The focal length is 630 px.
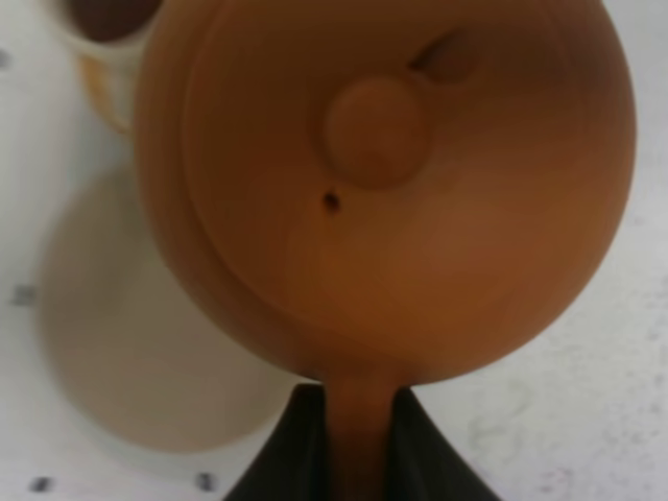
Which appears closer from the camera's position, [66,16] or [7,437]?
[66,16]

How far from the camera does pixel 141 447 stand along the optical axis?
0.242 metres

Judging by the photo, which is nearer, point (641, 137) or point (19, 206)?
point (641, 137)

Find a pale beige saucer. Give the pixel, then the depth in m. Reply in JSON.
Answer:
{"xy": [126, 356], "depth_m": 0.238}

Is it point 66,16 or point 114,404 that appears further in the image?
point 114,404

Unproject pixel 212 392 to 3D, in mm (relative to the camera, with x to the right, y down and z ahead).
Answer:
(-47, 51, 233)

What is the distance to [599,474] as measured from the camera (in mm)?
209

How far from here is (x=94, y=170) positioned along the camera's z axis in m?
0.231

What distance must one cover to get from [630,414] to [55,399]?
8.14 inches

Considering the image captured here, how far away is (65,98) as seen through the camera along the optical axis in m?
0.230

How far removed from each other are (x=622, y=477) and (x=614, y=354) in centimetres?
4.1

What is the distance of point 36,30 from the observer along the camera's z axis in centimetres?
22.9

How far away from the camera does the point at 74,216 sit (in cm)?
23.5

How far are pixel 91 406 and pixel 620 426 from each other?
0.189 meters

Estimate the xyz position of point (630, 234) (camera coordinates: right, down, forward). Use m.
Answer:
(0.090, -0.006, 0.198)

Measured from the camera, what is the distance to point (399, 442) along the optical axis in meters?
0.097

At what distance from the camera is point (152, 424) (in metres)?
0.239

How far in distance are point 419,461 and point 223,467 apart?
0.162m
